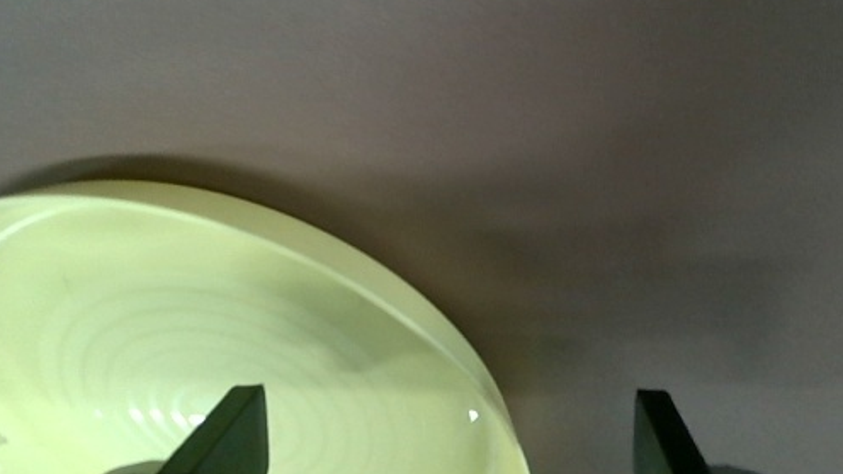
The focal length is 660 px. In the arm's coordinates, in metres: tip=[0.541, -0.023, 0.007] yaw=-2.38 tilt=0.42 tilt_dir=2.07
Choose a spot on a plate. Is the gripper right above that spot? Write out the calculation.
Plate: pixel (116, 304)
Where the gripper would land: (461, 387)
Offset right in the image: about -0.091 m
Offset up in the image: about 0.018 m
Image right, in the arm's axes = (cos(yaw), sin(yaw)) = (cos(-2.38), sin(-2.38)) = (-0.724, -0.690)
Image up, in the arm's axes = (-sin(yaw), cos(yaw)) = (0.690, -0.724)
Move = offset right * image right + offset up * image up = -0.091 * (-0.724, -0.690) + 0.018 * (0.690, -0.724) = (0.078, 0.050) m
New position = tip + move = (0.541, -0.023) + (0.078, 0.050) = (0.619, 0.027) m
Distance to move = sqrt(0.078^2 + 0.050^2) = 0.093 m
Lined up (within 0.02 m)? 0.093 >= 0.02, so no
